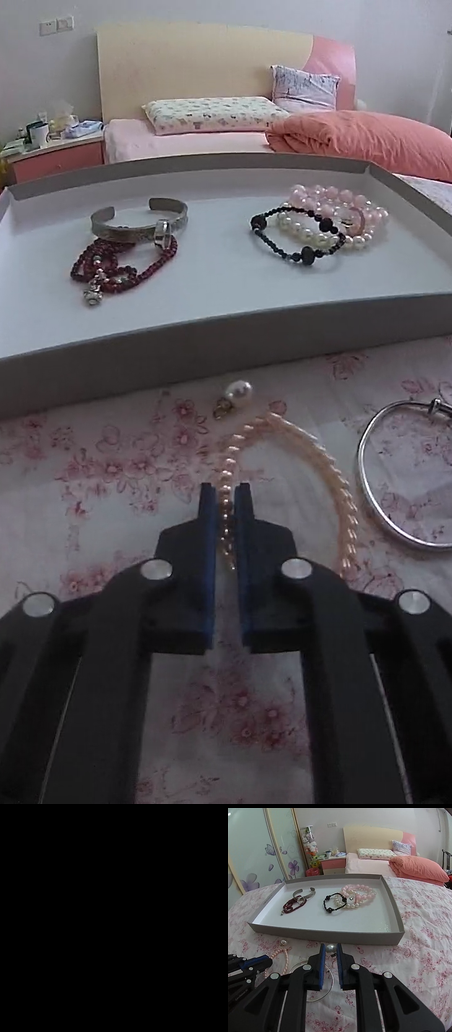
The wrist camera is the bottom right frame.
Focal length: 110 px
Which object lies further away from the lens, the white pearl earring located at (330, 948) or the point at (318, 912)? Answer: The point at (318, 912) sits farther back.
Depth to the point at (357, 942), please. Answer: I'd say 6.4 inches.
what depth is the point at (400, 859) at Answer: Estimated at 34.7 inches.
whats closer to the camera the point at (372, 929) or the point at (285, 871) Answer: The point at (372, 929) is in front.
Straight-line distance, the white pearl earring located at (330, 948) to the point at (258, 953)? Answer: About 6.7 inches.
How far is the point at (400, 859) from the point at (372, 929)? Answer: The distance is about 44.9 inches.
Report the depth value at the point at (258, 953). Answer: Somewhere near 6.5 inches.
For this image, determine the depth of the point at (336, 926). Answer: Roughly 7.9 inches from the viewpoint.
